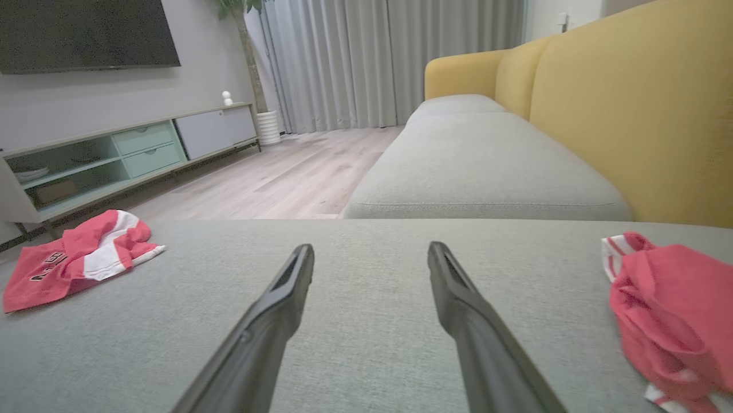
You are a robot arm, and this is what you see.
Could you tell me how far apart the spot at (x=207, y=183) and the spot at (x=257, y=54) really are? About 2.1 m.
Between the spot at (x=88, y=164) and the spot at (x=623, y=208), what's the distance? About 2.5 m.
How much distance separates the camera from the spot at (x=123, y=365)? About 0.2 m.
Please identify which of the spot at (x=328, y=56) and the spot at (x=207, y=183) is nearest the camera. The spot at (x=207, y=183).
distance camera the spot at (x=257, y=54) About 3.4 m.
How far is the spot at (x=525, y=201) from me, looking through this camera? About 0.5 m.
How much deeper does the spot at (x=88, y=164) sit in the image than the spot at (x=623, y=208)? About 1.2 m.
